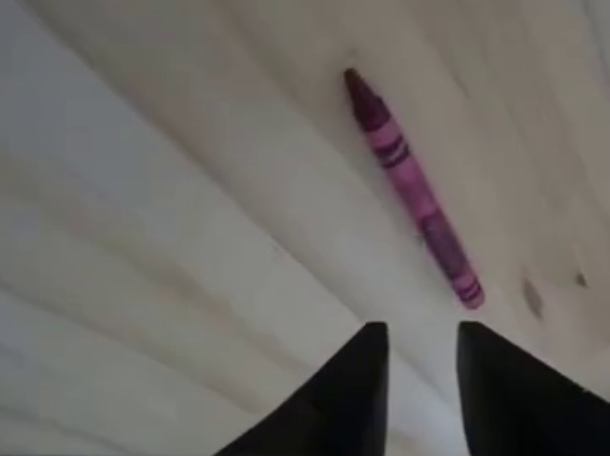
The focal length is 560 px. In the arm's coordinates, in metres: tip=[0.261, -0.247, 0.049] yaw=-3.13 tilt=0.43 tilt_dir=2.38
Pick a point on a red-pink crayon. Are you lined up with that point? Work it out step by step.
Red-pink crayon: pixel (412, 188)
Where the gripper would land: (350, 198)
Error right in the image ≈ 0.018 m
Error up in the image ≈ 0.000 m
Image right, in the arm's axes = (cos(yaw), sin(yaw)) = (cos(-3.13), sin(-3.13)) = (-1.000, -0.012)
Image up, in the arm's axes = (-sin(yaw), cos(yaw)) = (0.012, -1.000)
Move = error right × image right + error up × image up = 0.018 × (-1.000, -0.012) + 0.000 × (0.012, -1.000) = (-0.018, 0.000) m
Target = tip + move = (0.261, -0.247) + (-0.018, 0.000) = (0.243, -0.247) m
Length of the move = √((-0.018)² + 0.000²) = 0.018 m
Lined up (within 0.02 m)? 0.018 < 0.02, so yes
